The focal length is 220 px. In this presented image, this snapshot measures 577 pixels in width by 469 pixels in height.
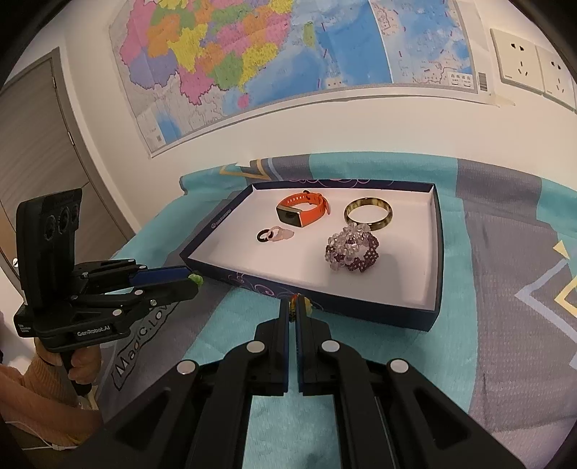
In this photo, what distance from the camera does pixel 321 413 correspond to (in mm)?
124

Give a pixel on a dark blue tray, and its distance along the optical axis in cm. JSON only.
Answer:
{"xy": [436, 252], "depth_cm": 17.5}

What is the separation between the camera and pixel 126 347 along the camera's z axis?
8.20 inches

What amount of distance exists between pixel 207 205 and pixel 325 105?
306mm

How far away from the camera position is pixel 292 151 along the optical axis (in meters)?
0.395

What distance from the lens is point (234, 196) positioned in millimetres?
432

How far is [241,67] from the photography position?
30.3 cm

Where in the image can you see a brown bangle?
(367, 214)

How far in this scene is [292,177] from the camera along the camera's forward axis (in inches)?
16.16

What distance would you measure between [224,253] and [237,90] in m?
0.324

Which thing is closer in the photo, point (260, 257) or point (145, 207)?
point (260, 257)

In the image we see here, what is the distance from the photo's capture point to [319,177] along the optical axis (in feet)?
1.247

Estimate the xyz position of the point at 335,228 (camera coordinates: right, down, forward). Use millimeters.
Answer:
(56, -25, 266)

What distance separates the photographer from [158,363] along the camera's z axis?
18.5cm

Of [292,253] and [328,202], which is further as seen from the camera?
[328,202]

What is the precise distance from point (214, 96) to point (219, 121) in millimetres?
61

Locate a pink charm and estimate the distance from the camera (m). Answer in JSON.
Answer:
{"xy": [283, 232], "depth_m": 0.280}

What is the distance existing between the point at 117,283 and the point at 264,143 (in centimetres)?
37.0

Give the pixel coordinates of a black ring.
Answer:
(264, 235)

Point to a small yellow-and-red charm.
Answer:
(293, 306)

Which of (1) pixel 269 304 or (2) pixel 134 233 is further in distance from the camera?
(2) pixel 134 233

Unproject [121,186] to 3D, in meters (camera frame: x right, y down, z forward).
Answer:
(-0.990, -0.371, 0.982)

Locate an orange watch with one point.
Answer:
(301, 209)
